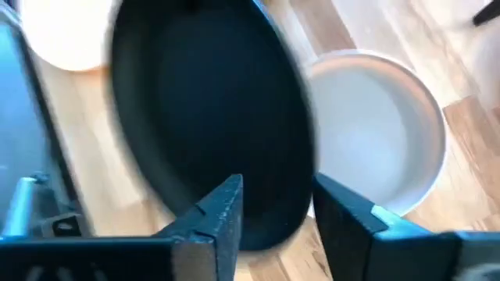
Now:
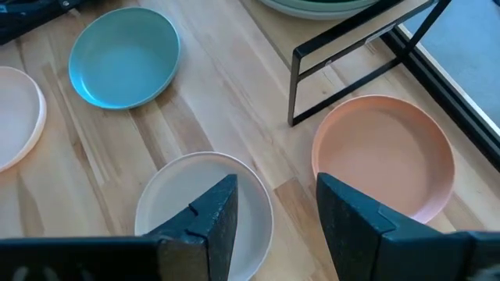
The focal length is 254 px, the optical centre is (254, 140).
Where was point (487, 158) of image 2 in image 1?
out of view
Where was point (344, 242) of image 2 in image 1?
on the gripper
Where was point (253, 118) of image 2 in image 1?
[418, 11]
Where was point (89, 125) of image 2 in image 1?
hidden
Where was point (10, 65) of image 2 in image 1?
out of view
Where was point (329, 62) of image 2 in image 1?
out of view
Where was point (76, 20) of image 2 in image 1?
out of view
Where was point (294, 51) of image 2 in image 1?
out of view
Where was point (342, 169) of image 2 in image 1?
out of view
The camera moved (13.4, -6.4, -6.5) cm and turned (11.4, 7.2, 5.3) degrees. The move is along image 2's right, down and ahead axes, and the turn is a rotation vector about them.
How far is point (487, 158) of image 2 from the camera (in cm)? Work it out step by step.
Match in image 1: out of view, so can't triangulate
Depth by eye: about 34.6 cm
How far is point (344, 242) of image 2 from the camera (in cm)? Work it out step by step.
Match in image 1: it moves with the camera, so can't triangulate
Depth by eye: about 8.0 cm
